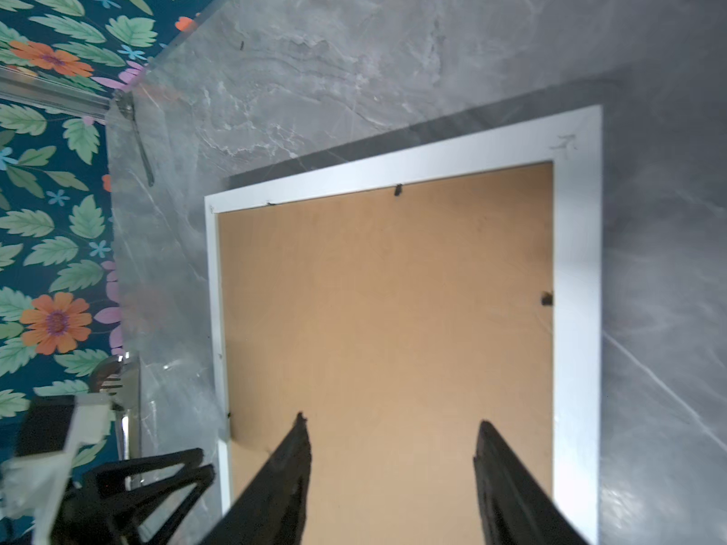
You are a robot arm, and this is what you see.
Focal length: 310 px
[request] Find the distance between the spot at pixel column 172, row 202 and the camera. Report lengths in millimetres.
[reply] 449 millimetres
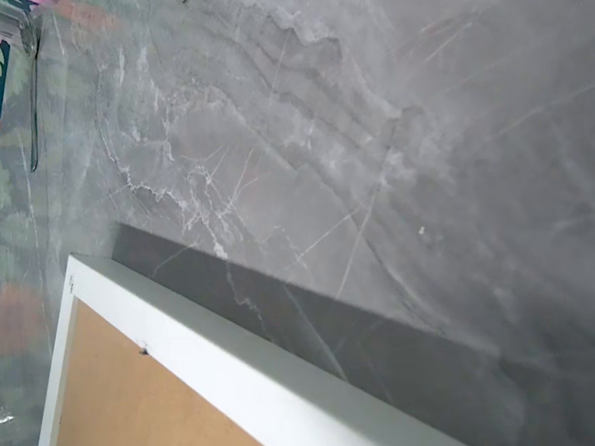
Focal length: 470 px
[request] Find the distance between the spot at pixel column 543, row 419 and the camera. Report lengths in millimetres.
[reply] 105 millimetres
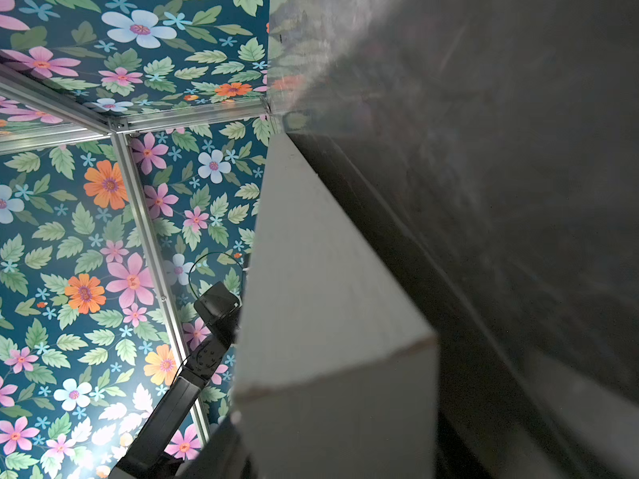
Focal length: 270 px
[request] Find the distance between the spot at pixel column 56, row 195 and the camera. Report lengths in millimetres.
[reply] 729 millimetres
